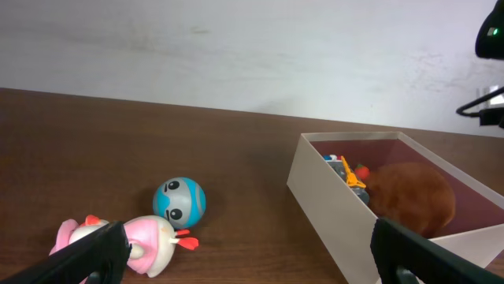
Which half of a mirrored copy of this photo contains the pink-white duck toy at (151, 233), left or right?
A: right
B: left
A
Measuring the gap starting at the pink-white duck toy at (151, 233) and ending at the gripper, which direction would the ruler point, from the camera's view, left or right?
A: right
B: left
A
